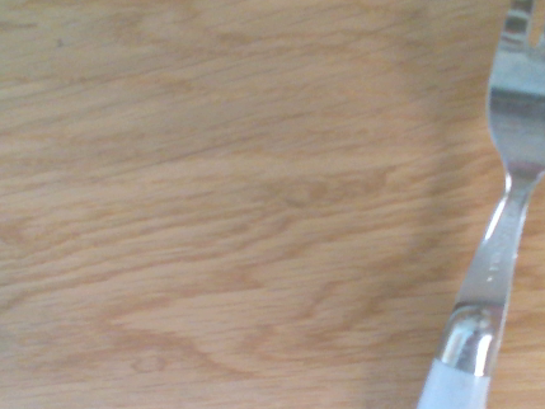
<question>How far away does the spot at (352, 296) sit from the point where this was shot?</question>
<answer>That's 8 inches.</answer>
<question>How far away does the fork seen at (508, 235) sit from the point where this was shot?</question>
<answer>That's 7 inches.</answer>
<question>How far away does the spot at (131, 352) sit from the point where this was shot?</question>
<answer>That's 8 inches.</answer>
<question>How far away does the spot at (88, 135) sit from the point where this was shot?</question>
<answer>That's 8 inches.</answer>
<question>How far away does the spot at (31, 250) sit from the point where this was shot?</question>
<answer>That's 8 inches.</answer>
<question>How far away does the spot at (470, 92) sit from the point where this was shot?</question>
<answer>That's 8 inches.</answer>
